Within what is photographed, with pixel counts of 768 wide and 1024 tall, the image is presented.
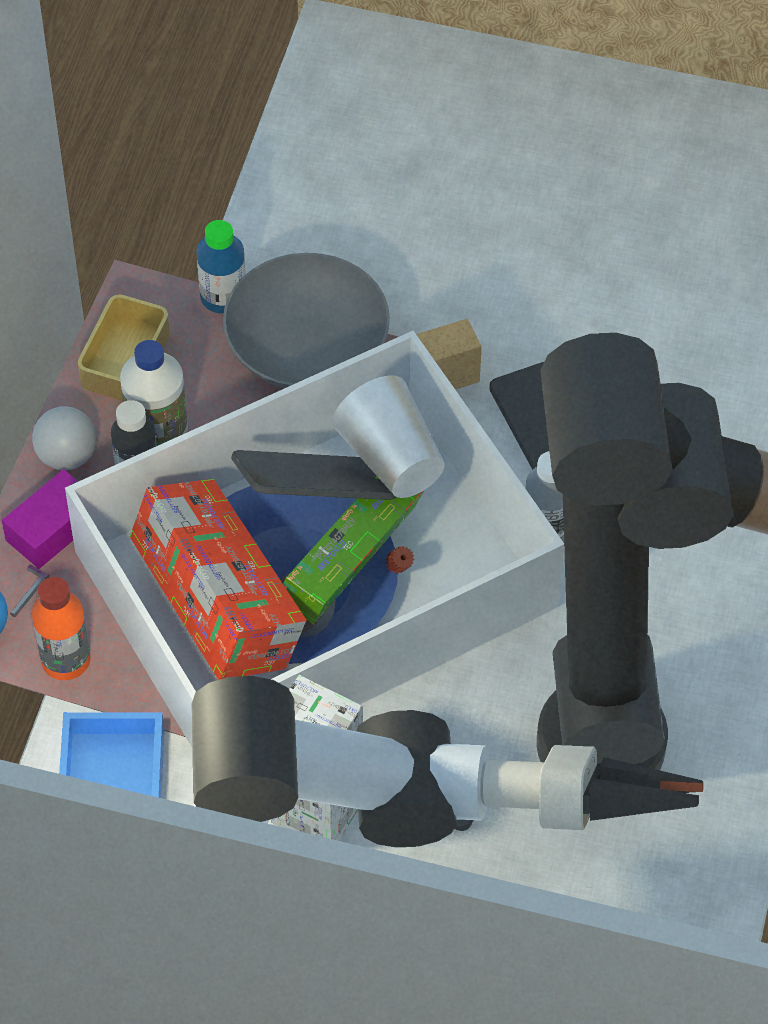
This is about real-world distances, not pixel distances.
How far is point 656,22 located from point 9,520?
3.139ft

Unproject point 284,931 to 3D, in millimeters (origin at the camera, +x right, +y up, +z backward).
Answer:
(-81, -342, -2291)

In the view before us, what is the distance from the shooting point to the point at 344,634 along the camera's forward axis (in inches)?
111.32

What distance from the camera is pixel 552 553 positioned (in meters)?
2.769

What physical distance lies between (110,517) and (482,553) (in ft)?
1.260

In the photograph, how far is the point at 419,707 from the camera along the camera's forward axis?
2805mm

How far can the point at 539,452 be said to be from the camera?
9.722ft

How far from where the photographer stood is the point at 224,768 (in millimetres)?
2242

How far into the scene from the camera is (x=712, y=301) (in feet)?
10.116

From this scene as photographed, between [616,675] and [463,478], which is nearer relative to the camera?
[616,675]

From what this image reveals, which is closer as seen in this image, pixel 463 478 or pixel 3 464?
pixel 463 478

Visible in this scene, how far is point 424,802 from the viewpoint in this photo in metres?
2.402

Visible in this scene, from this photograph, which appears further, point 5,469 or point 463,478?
point 5,469

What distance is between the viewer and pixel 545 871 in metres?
2.708

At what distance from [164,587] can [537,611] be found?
379mm

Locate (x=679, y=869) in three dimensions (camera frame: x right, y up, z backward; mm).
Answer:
(285, -345, -2710)

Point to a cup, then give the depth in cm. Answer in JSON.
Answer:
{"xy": [390, 435], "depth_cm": 280.9}

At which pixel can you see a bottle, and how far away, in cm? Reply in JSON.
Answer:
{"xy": [60, 630], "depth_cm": 273.8}

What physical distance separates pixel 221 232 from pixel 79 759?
59.8cm
